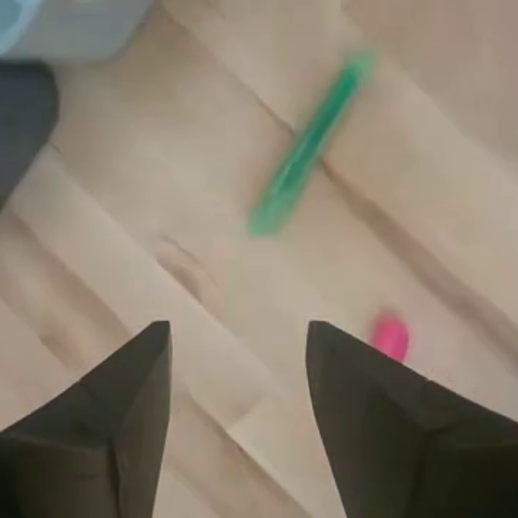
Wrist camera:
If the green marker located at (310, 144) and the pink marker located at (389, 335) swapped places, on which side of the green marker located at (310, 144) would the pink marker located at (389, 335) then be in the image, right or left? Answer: left
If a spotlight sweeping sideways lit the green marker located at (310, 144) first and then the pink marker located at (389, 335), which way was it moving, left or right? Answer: right
